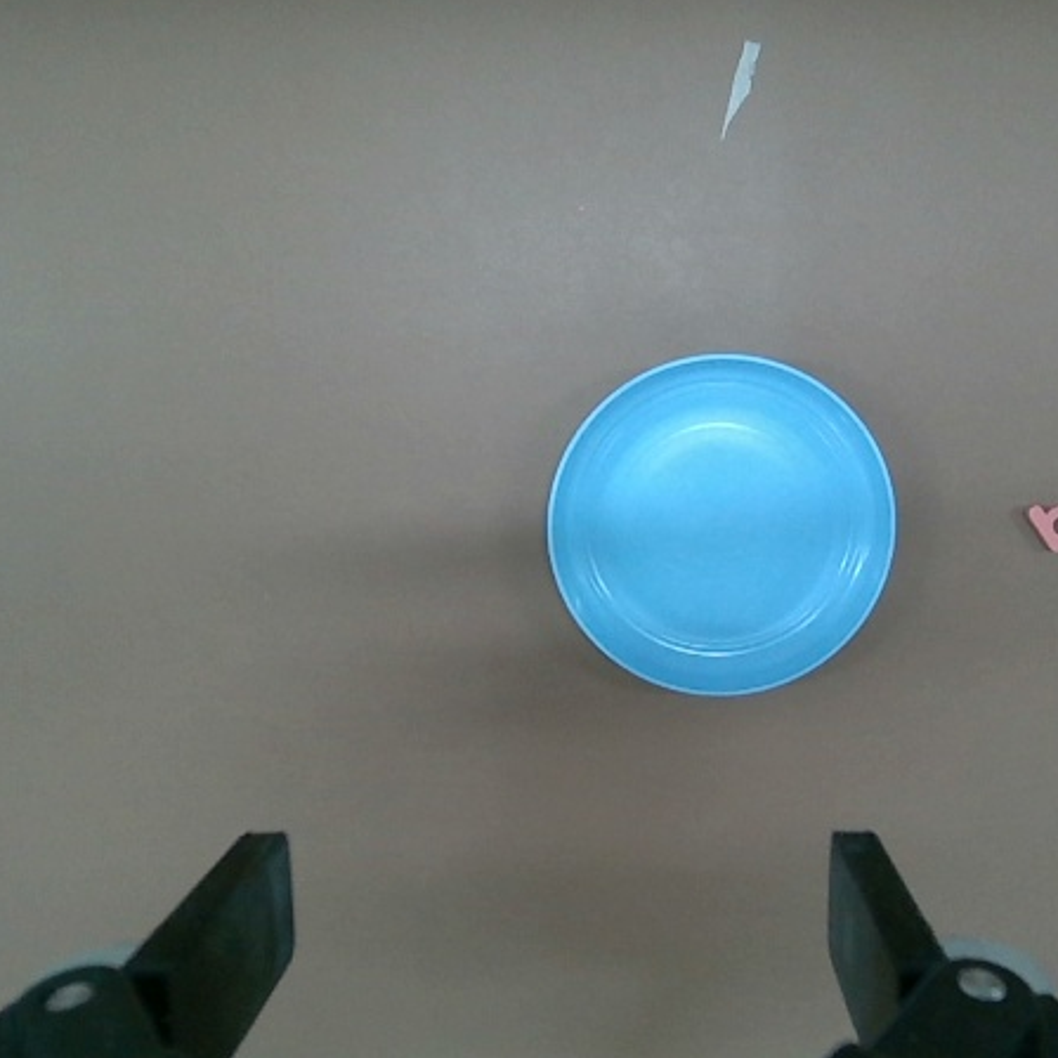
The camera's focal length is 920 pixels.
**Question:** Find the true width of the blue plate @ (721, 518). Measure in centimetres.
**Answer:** Approximately 19.7 cm.

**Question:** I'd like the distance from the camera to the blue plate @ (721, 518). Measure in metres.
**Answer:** Approximately 0.540 m.

